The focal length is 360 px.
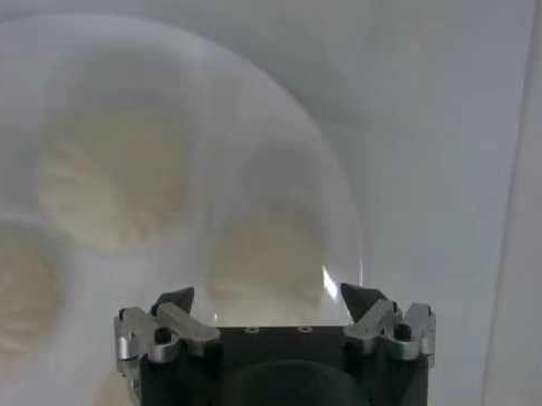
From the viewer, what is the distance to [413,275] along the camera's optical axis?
1.026ft

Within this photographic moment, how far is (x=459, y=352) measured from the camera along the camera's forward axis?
0.343 m

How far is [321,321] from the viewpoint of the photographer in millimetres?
256

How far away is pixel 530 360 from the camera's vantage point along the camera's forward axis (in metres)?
0.345

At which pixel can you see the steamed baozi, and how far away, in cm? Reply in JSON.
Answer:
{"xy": [267, 256], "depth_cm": 24.9}

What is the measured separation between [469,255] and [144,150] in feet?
0.969

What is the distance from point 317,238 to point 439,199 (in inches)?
5.35

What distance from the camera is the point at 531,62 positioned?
1.156 feet

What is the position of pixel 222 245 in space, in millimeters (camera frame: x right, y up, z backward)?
(-33, -28, -240)

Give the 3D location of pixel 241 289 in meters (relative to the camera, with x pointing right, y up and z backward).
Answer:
(-0.021, -0.059, -0.246)

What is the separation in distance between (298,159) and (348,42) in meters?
0.110

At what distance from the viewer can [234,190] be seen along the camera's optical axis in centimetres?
23.8

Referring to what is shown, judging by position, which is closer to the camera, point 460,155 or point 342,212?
point 342,212

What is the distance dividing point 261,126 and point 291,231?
73 mm

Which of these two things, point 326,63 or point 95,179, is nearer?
point 95,179

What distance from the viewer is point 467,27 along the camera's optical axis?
12.70 inches

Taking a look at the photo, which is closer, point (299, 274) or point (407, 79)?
point (299, 274)

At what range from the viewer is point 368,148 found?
0.290 metres
